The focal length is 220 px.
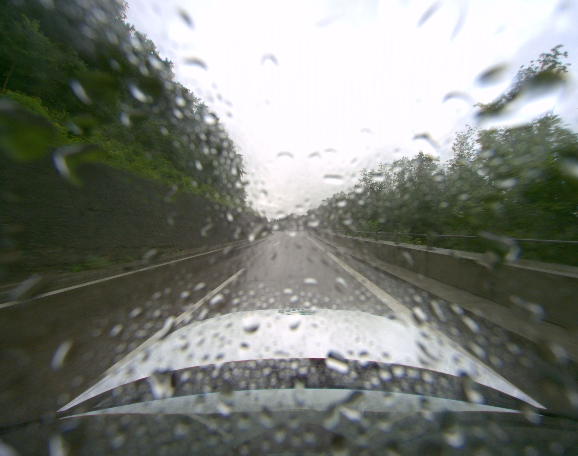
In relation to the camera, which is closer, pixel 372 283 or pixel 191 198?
pixel 372 283

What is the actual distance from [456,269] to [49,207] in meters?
12.1

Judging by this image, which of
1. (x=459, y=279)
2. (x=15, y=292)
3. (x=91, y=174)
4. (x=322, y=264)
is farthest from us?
(x=322, y=264)

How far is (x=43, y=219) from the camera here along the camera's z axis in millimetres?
6932

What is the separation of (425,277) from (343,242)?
412 inches

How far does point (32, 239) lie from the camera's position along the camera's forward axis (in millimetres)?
6506

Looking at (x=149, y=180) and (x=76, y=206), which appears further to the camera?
(x=149, y=180)

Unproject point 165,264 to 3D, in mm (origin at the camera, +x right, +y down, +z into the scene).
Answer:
(-5961, 1742, 10105)

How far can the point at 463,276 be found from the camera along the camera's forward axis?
14.8 feet

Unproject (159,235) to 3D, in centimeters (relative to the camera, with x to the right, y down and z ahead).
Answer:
(-778, 51, 1259)

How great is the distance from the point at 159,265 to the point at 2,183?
5.10 m

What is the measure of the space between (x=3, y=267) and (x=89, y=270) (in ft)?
6.90

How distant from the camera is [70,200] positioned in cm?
804

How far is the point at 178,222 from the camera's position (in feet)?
50.0

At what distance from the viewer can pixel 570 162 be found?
18.9 ft

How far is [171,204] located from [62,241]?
7.89m

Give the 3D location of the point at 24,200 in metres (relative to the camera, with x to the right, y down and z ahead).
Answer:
(-8.22, -0.81, 6.61)

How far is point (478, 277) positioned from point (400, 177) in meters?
47.1

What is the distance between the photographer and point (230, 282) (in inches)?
252

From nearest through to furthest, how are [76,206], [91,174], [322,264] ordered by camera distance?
1. [76,206]
2. [91,174]
3. [322,264]

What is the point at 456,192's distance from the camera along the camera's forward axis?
11448 millimetres

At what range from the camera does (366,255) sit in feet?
33.8

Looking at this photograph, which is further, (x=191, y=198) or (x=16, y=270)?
(x=191, y=198)
